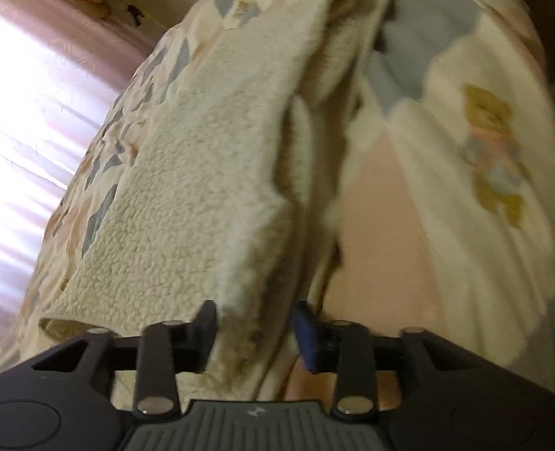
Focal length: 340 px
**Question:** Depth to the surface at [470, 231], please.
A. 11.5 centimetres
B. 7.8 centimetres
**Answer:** A. 11.5 centimetres

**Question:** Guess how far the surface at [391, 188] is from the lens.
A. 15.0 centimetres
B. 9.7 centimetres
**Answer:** A. 15.0 centimetres

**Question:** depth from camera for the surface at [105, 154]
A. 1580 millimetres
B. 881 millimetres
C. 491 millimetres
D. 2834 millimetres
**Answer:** B. 881 millimetres

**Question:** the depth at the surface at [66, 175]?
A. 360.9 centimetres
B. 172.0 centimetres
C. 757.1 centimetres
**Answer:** B. 172.0 centimetres

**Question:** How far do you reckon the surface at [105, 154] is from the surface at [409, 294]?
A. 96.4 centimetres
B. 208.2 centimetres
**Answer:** A. 96.4 centimetres

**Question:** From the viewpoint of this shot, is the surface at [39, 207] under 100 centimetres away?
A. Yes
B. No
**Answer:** B. No

